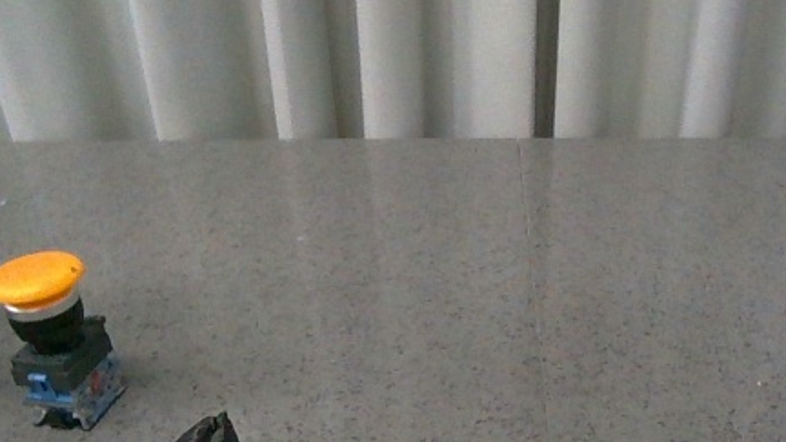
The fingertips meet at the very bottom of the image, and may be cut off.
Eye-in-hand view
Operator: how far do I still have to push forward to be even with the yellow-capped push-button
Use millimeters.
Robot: 180
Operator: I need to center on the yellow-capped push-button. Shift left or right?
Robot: left
